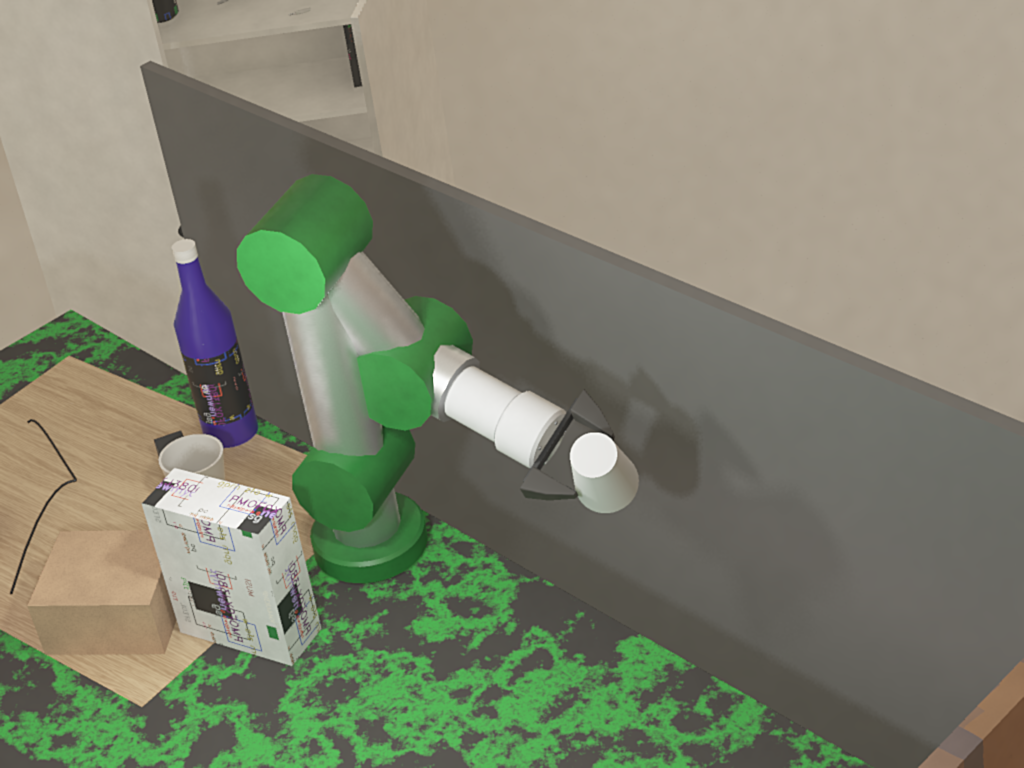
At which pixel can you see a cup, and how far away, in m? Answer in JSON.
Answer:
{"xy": [602, 474], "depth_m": 2.071}

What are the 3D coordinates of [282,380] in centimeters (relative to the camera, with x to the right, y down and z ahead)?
(-36.5, -0.6, 301.7)

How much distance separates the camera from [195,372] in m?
2.49

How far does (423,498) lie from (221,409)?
1.522ft

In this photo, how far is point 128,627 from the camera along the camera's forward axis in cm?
223.0

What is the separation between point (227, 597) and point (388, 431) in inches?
10.81

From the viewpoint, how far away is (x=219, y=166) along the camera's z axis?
2810mm

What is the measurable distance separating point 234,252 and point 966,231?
1.97m

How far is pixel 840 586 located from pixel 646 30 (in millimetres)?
3193

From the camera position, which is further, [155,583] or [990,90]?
[990,90]

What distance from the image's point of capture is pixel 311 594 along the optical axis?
7.279ft

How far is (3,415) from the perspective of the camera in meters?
2.68

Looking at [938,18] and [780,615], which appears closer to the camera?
[780,615]

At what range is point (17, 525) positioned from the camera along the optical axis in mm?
2477

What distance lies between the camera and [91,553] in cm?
228.7

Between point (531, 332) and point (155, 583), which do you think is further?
point (531, 332)

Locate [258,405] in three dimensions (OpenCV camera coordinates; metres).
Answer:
(-0.417, 0.035, 3.124)

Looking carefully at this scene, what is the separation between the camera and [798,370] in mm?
2114
